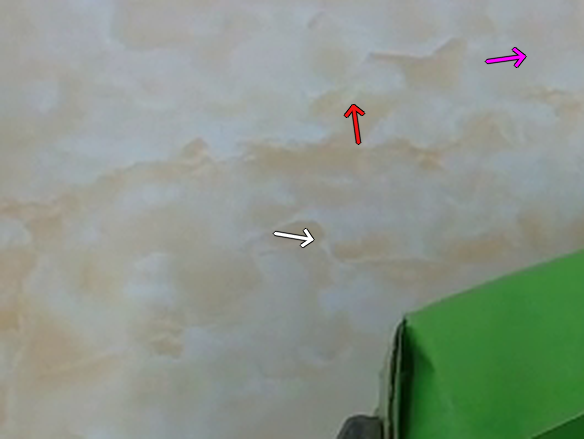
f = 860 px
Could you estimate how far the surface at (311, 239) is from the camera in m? 0.232
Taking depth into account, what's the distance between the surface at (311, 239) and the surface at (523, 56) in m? 0.085
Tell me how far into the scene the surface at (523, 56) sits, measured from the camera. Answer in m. 0.254
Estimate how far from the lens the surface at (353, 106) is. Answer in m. 0.245
